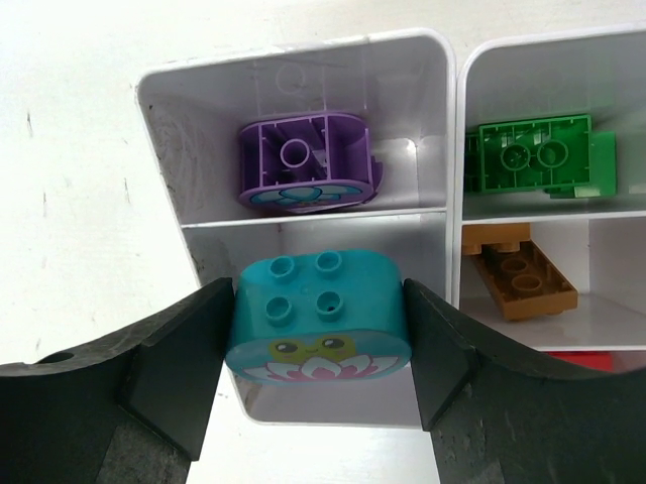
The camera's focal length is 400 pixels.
Of the spot at column 602, row 67 and the spot at column 293, row 400, the more remote from the camera is the spot at column 293, row 400.
Of the spot at column 143, row 147 and the spot at column 495, row 392, the more remote from the camera is the spot at column 143, row 147.
The camera is separated from the spot at column 258, row 232 by 21.1 centimetres.
